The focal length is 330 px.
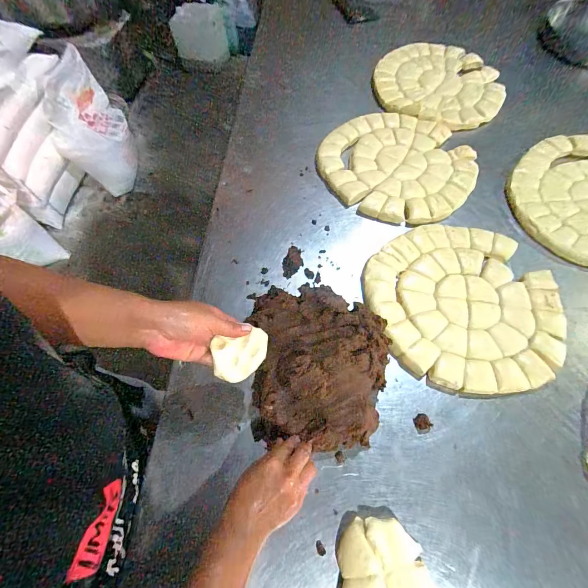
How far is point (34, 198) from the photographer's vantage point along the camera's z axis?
159.5 cm

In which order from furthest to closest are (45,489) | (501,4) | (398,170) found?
(501,4) > (398,170) > (45,489)

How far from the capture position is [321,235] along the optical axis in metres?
0.684

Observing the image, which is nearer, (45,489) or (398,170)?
(45,489)

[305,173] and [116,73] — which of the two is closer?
[305,173]

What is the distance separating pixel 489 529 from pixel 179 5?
2.927 meters

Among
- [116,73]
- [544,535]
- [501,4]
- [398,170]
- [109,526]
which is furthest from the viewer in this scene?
[116,73]

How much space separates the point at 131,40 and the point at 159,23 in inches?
9.25

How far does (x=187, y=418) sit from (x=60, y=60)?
2.199m

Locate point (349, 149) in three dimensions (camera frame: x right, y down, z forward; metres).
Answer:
(0.131, -0.338, 0.767)

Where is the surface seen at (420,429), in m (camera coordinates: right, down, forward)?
(0.197, 0.211, 0.507)

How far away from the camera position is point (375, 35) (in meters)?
1.298

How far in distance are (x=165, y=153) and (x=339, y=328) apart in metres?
1.917

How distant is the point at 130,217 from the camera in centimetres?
186.9

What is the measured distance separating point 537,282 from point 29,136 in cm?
225.3

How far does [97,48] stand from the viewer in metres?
1.899

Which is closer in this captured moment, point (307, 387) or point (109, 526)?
point (109, 526)

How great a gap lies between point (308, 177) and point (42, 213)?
1.562 m

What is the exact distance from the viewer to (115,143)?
182.3 cm

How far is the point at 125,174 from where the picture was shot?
188.2 cm

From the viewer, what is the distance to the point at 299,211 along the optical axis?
2.335 feet

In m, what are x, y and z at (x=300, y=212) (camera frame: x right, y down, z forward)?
(0.015, -0.178, 0.710)

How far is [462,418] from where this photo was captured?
1.684 ft
